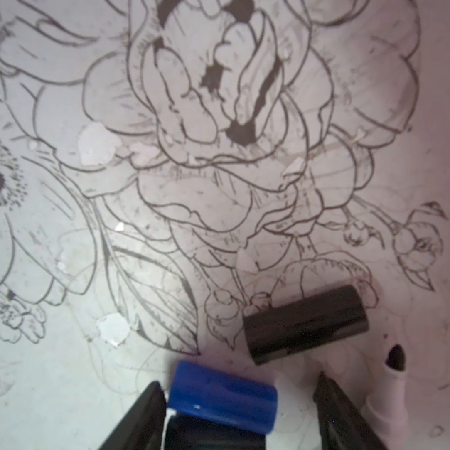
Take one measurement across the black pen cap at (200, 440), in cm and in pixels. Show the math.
True size ≈ 3.3 cm
Endpoints: (164, 439), (265, 442)
Size in the image = √((265 - 164)² + (442 - 439)²) = 101 px
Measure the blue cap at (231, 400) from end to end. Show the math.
True size ≈ 3.4 cm
Endpoints: (172, 384), (276, 413)
Size in the image = √((276 - 172)² + (413 - 384)²) = 108 px
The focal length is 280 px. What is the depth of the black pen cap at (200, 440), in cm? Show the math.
Depth = focal length × true size / size in the image = 280 × 3.3 / 101 = 9.1 cm
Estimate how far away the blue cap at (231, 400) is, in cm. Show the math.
Depth = focal length × true size / size in the image = 280 × 3.4 / 108 = 8.8 cm
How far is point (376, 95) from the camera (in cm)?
7.4
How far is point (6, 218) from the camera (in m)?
0.092
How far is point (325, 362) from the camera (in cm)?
9.4
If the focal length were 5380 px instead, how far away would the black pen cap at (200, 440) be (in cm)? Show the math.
Depth = focal length × true size / size in the image = 5380 × 3.3 / 101 = 175.8 cm
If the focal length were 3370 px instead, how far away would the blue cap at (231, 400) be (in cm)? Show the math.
Depth = focal length × true size / size in the image = 3370 × 3.4 / 108 = 106.1 cm
